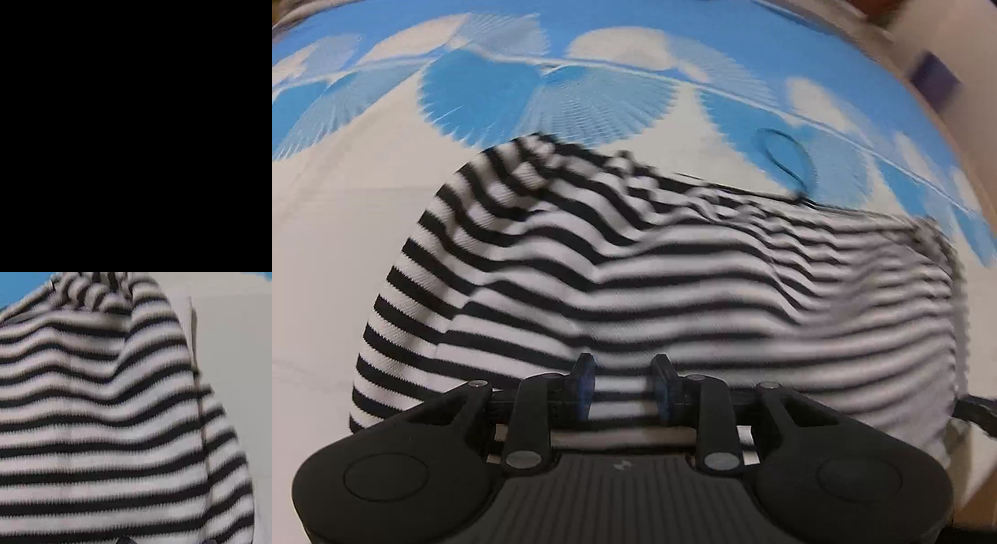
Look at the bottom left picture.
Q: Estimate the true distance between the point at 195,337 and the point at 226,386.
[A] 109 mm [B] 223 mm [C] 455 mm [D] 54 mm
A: [D]
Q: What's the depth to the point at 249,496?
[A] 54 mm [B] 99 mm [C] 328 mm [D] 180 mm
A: [D]
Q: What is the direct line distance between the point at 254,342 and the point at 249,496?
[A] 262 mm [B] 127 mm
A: [B]
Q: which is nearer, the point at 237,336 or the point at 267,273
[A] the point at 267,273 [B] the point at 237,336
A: [B]
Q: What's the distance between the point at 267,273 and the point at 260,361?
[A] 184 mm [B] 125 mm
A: [B]
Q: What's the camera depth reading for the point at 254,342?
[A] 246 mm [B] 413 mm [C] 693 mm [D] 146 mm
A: [A]
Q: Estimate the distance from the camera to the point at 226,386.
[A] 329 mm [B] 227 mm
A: [B]
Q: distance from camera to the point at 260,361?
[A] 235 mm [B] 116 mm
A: [A]
